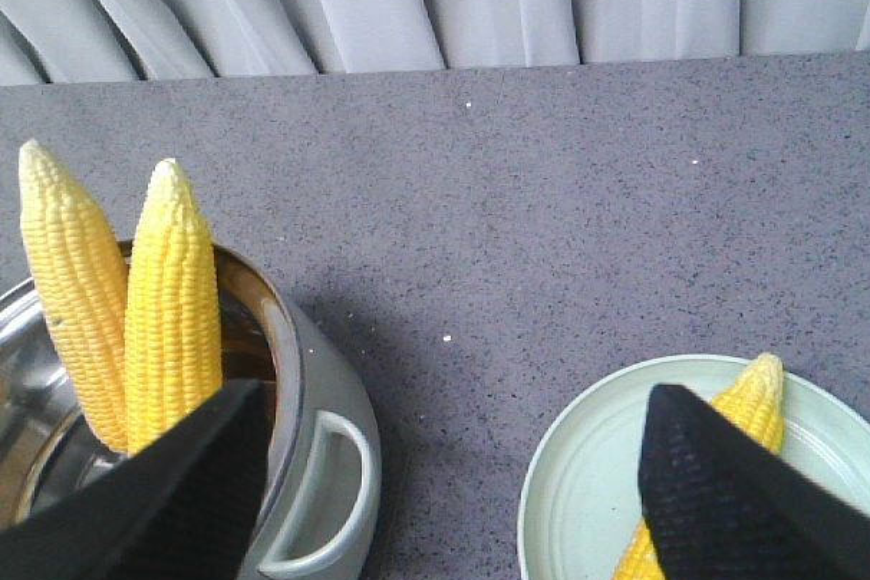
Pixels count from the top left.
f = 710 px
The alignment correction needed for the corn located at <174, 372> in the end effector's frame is 0.138 m left and 0.110 m down.
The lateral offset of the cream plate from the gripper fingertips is 0.068 m right.
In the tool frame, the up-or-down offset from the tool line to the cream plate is 0.194 m down.
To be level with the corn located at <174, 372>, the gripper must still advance 0.209 m.
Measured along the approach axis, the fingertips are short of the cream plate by 0.214 m.
